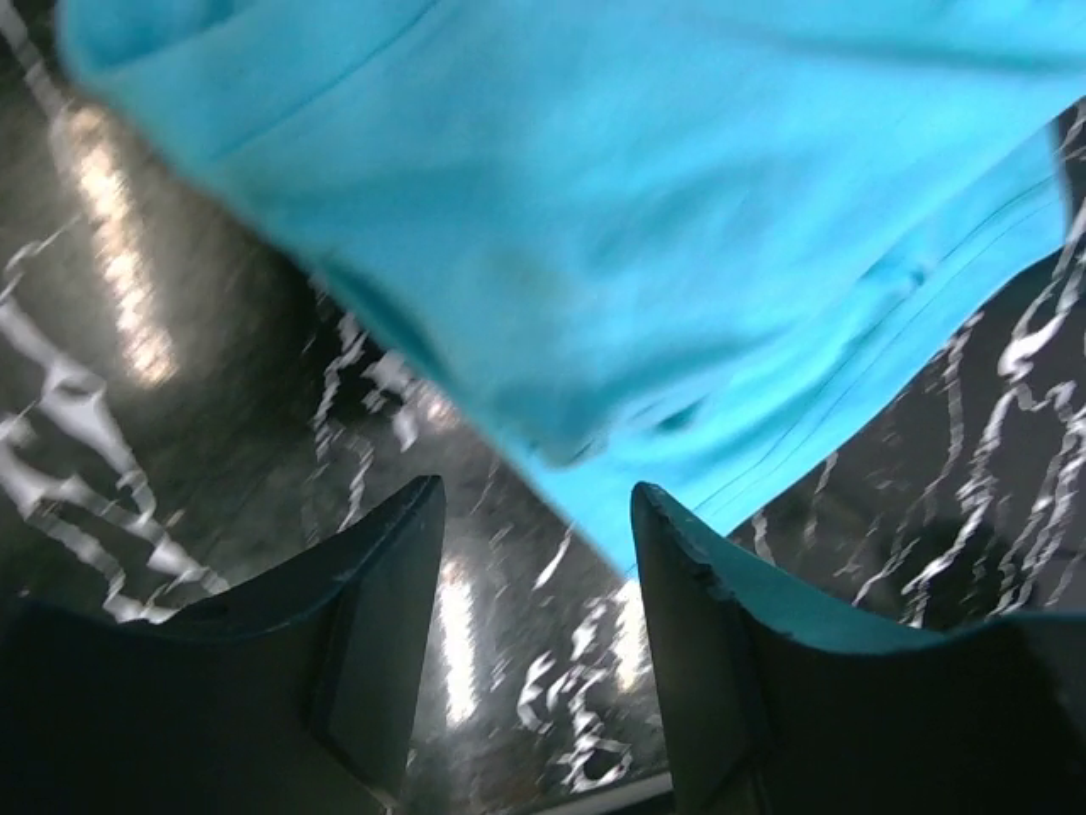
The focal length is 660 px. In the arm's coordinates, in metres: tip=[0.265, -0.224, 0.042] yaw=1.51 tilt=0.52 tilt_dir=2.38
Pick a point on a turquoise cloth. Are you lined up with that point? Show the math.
Turquoise cloth: at (672, 236)
Going straight down, the gripper lands at: (499, 438)
Error right in the image ≈ 0.045 m
Error up in the image ≈ 0.050 m
Image right, in the arm's axes = (cos(yaw), sin(yaw)) = (cos(1.51), sin(1.51)) = (0.061, 0.998)
Image up, in the arm's axes = (-sin(yaw), cos(yaw)) = (-0.998, 0.061)
Move = error right · image right + error up · image up = 0.045 · (0.061, 0.998) + 0.050 · (-0.998, 0.061) = (-0.047, 0.048) m
Target = tip + move = (0.265, -0.224) + (-0.047, 0.048) = (0.218, -0.176) m
Distance to move = √((-0.047)² + 0.048²) = 0.067 m
Lined up (within 0.02 m)? 0.067 ≥ 0.02, so no
